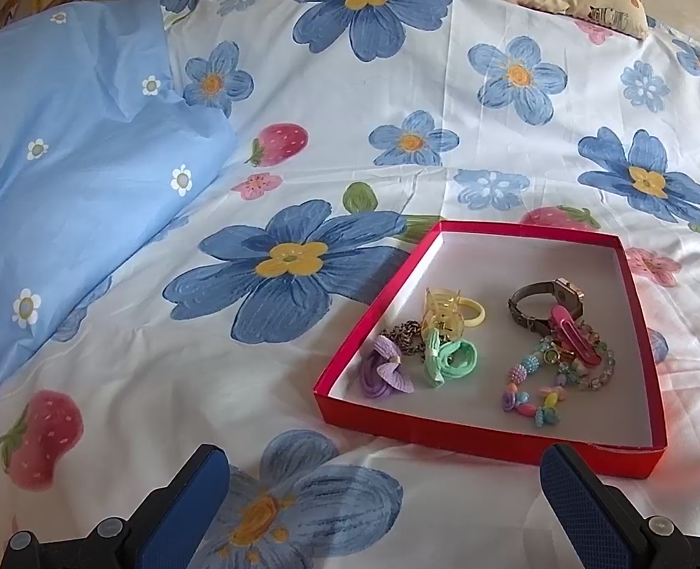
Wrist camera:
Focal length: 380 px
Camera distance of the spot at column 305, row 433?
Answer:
213 millimeters
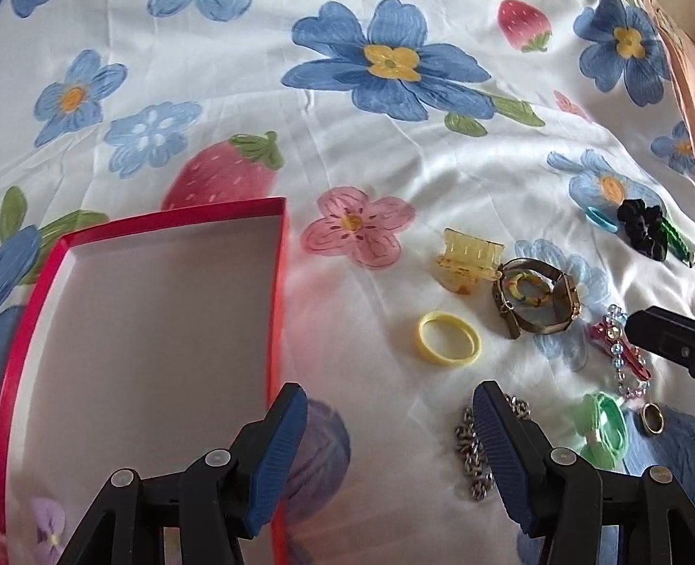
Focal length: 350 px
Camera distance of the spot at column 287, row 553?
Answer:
124 millimeters
